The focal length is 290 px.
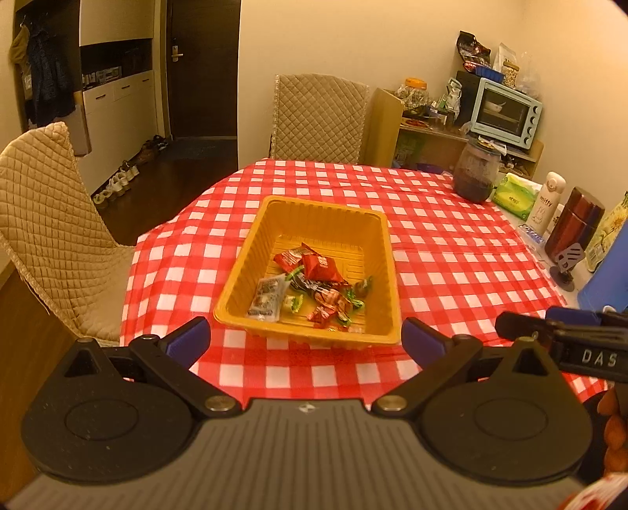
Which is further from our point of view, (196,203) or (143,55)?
(143,55)

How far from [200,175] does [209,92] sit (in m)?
1.129

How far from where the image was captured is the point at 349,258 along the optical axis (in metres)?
0.504

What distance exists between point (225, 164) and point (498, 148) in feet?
7.138

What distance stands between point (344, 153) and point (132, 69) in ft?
7.945

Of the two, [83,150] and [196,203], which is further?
[83,150]

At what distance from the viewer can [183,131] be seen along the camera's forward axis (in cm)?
299.3

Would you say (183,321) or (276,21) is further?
(276,21)

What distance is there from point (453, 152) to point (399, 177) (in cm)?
100.9

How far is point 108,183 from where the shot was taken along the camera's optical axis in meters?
2.005

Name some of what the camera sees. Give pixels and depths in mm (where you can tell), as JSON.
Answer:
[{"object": "dark glass jar", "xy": [477, 171]}, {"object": "orange plastic tray", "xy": [251, 251], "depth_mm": 412}, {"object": "white bottle", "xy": [548, 200], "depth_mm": 572}, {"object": "green tissue pack", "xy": [514, 194], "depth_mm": 712}, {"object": "red-brown flask", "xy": [575, 224]}, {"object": "red-and-white checked tablecloth", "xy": [451, 255], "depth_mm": 536}]

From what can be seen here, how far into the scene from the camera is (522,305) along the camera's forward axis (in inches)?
17.27

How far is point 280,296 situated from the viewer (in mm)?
386

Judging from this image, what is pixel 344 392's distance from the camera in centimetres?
31.4

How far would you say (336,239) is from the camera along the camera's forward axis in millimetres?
529

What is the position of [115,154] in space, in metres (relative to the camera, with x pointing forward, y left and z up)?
(2.061, 1.661, 0.810)

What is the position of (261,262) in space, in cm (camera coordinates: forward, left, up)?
(44.9, 6.9, -2.2)

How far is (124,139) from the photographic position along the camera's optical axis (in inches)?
85.40
